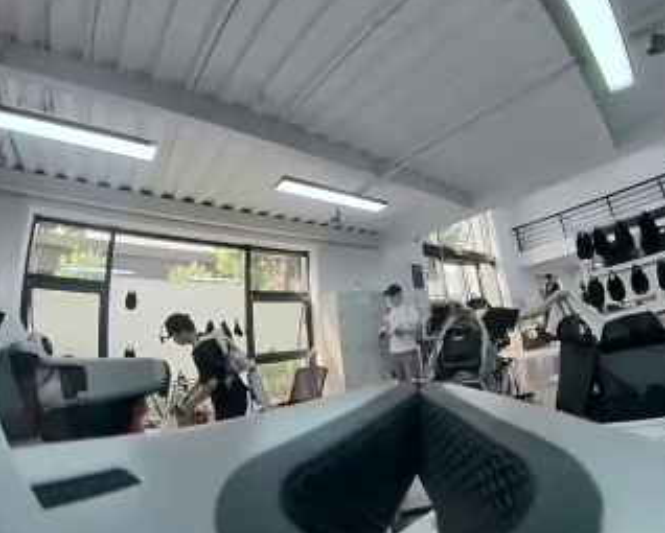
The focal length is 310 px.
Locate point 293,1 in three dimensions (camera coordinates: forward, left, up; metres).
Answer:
(1.435, 0.299, 1.425)

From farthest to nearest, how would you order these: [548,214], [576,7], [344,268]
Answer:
[548,214] → [344,268] → [576,7]

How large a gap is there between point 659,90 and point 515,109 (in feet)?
4.989

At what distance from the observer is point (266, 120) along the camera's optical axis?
2.450m

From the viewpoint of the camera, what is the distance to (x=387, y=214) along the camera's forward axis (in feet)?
15.018

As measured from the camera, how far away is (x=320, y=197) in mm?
3011

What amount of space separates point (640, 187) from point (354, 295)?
7365 millimetres

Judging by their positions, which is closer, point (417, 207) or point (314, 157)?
point (314, 157)

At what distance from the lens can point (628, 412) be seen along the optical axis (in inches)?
40.97

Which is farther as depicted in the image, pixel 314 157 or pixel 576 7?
pixel 314 157

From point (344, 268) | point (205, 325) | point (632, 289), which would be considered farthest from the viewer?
point (344, 268)

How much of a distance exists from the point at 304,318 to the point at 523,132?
392.5 centimetres

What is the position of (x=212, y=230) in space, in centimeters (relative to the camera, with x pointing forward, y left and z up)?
(445.4, 167.4, 46.6)

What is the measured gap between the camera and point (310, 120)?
2.477 m

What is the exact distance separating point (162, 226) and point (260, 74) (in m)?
2.875

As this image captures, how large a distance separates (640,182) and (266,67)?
27.709 ft

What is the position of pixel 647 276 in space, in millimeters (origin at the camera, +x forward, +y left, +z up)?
(1772, -2531, -160)

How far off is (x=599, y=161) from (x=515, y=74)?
1.737m

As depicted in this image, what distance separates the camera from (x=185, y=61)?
1841mm

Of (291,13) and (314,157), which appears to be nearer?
(291,13)

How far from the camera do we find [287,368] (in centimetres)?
466.6

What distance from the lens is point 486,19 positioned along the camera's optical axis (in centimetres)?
140.9

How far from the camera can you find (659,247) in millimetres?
1704
